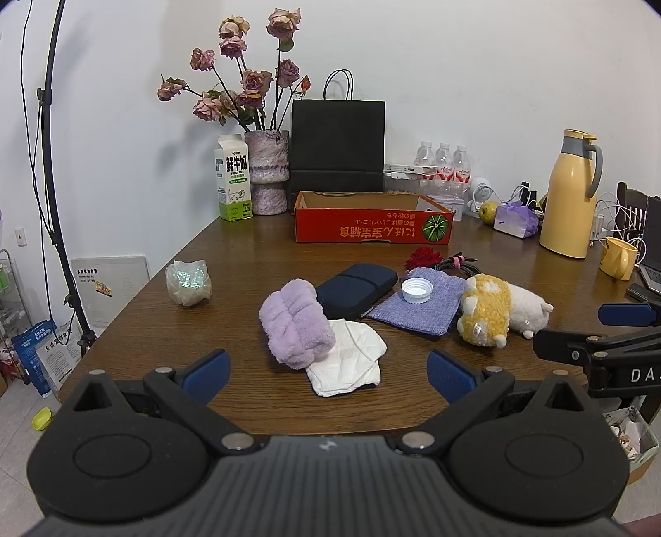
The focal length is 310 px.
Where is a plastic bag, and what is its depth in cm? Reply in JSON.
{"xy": [189, 282], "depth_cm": 35.5}
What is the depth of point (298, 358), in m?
0.256
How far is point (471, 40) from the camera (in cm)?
72.7
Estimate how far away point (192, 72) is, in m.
0.751
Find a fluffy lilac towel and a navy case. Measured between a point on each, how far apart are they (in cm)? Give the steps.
Fluffy lilac towel: pixel (299, 332), depth ≈ 25.7 cm
Navy case: pixel (347, 295), depth ≈ 36.0 cm
Gap across the image ≈ 5.2 cm
Depth gap = 36.0 - 25.7 = 10.3 cm
Distance = √(gap across the image² + depth gap²) = √(5.2² + 10.3²) = 11.5 cm
